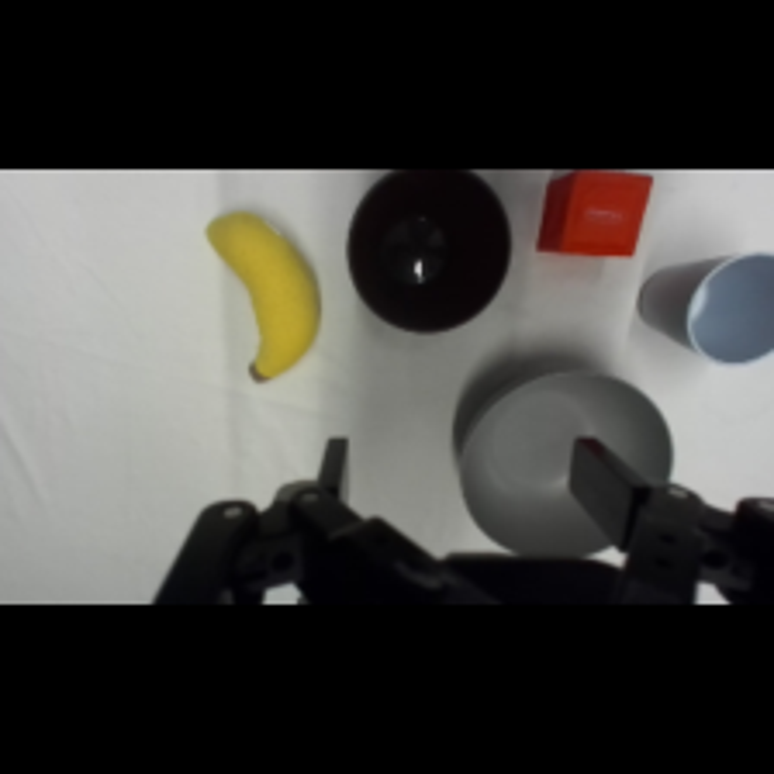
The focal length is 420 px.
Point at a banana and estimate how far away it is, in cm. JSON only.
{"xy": [274, 291], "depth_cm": 33.1}
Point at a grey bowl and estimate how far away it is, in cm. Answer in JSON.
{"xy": [558, 461], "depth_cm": 41.8}
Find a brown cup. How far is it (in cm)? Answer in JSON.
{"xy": [430, 250], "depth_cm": 36.0}
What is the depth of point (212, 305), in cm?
38.2
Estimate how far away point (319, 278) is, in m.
0.373
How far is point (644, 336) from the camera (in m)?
0.385
